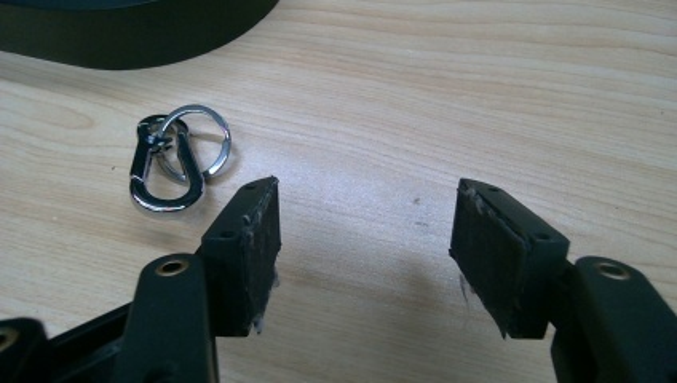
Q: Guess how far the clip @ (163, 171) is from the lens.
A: 13.1 cm.
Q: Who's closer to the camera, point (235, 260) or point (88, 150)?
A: Point (235, 260).
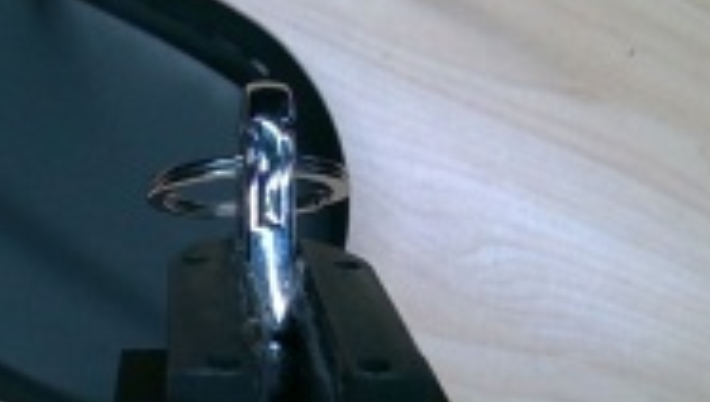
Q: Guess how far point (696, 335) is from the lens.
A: 32.8 cm.
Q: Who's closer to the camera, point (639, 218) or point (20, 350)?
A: Point (20, 350).
